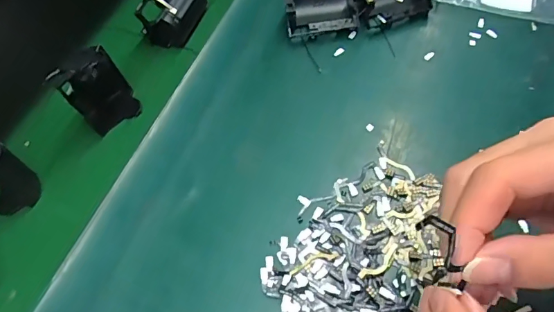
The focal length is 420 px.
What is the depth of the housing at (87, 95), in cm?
37.1
